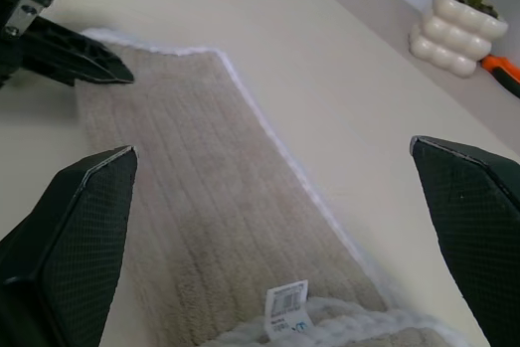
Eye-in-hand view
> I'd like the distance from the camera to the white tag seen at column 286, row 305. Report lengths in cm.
Roughly 17.7 centimetres.
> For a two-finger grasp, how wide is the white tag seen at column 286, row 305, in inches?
Approximately 0.8 inches.
